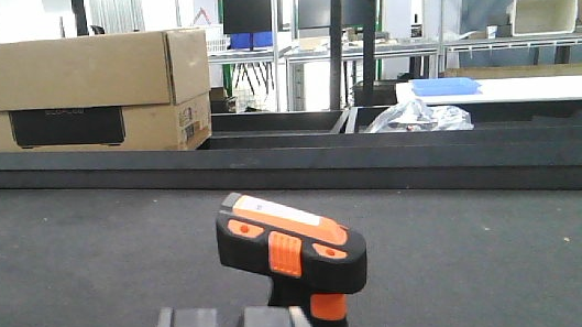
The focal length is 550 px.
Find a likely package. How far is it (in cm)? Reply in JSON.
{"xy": [109, 91], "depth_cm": 107.0}
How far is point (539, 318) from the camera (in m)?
0.55
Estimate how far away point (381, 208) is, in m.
0.87
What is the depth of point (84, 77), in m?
1.07
